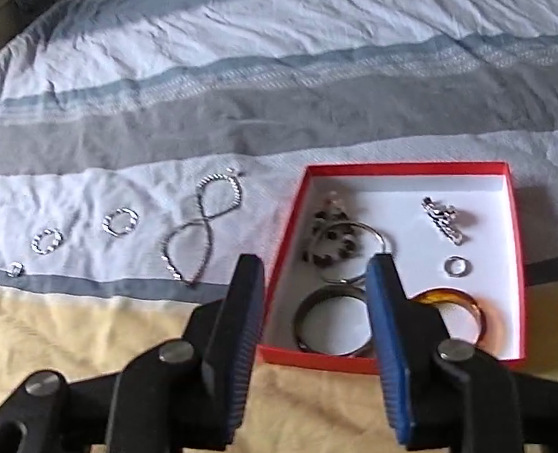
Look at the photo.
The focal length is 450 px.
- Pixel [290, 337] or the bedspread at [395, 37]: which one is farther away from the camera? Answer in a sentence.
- Of pixel [290, 337] and the bedspread at [395, 37], the more distant from the viewpoint is the bedspread at [395, 37].
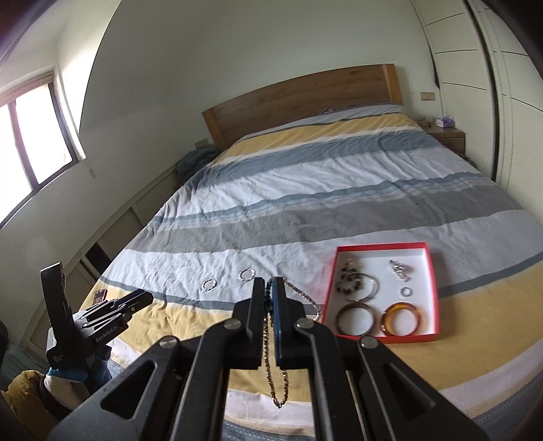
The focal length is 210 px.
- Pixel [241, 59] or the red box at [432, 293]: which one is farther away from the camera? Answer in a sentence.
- Of pixel [241, 59] and the red box at [432, 293], the more distant from the viewpoint is pixel [241, 59].
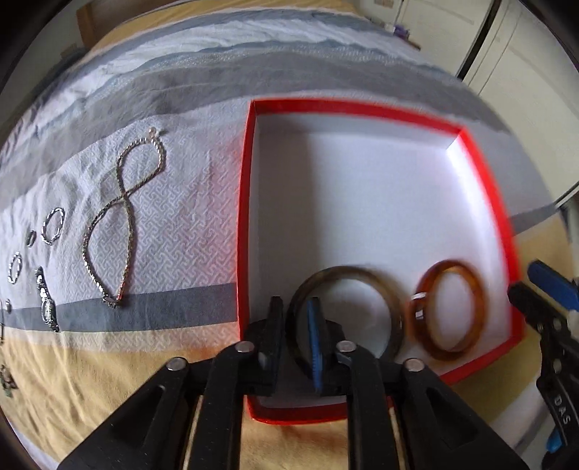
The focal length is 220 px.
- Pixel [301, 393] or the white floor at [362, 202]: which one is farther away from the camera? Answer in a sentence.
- Of pixel [301, 393] and the white floor at [362, 202], the more distant from the viewpoint is the white floor at [362, 202].
